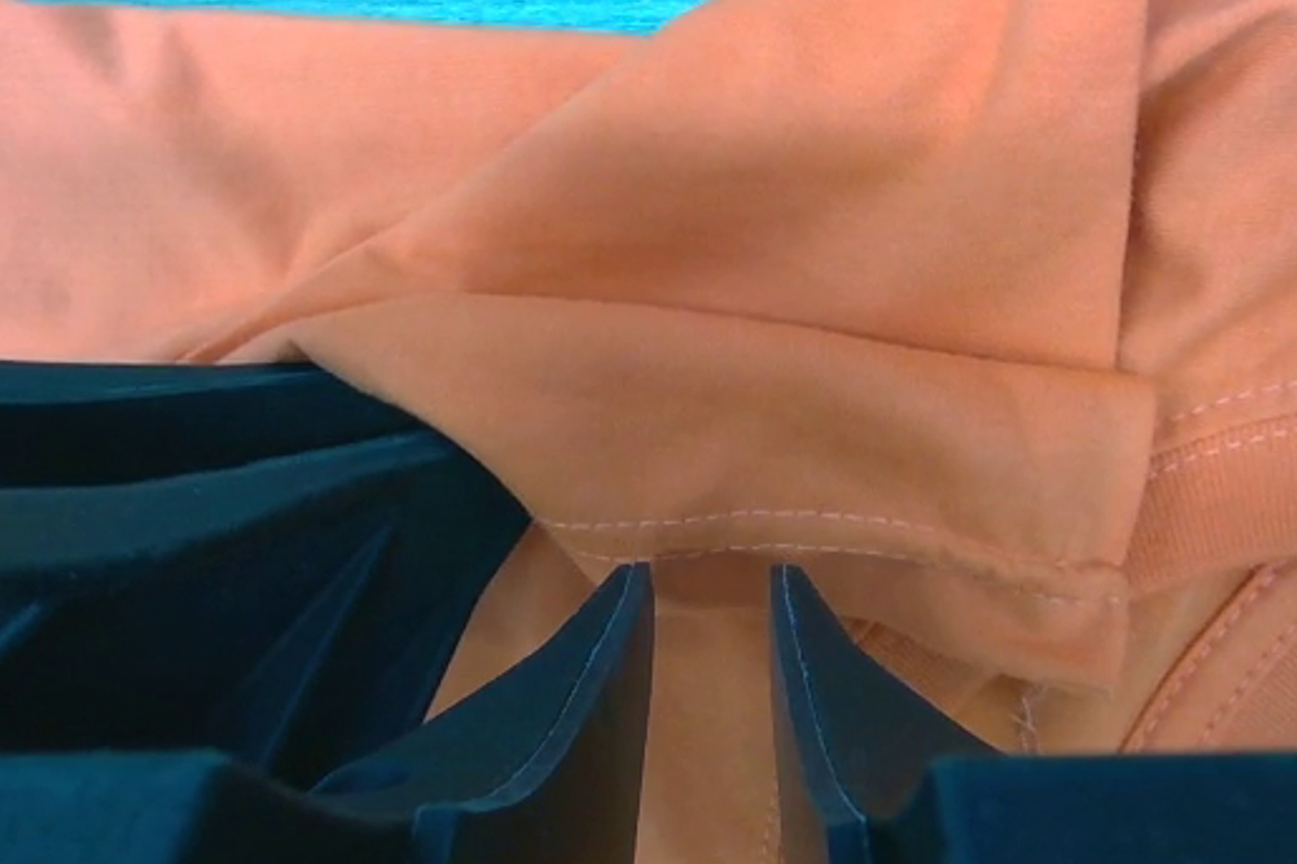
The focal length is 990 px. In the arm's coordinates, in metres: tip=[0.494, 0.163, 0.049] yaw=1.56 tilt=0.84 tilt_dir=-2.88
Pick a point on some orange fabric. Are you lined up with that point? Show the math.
Orange fabric: at (1046, 270)
Where the gripper would land if it went straight down: (730, 576)
Error right in the picture ≈ 0.049 m
Error up in the picture ≈ 0.046 m
Picture right, in the arm's axes = (cos(yaw), sin(yaw)) = (cos(1.56), sin(1.56)) = (0.011, 1.000)
Picture up, in the arm's axes = (-sin(yaw), cos(yaw)) = (-1.000, 0.011)
Move = error right · picture right + error up · picture up = 0.049 · (0.011, 1.000) + 0.046 · (-1.000, 0.011) = (-0.045, 0.050) m
Target = tip + move = (0.494, 0.163) + (-0.045, 0.050) = (0.449, 0.213) m
Distance to move = √((-0.045)² + 0.050²) = 0.067 m
Lined up (within 0.02 m)? 0.067 ≥ 0.02, so no
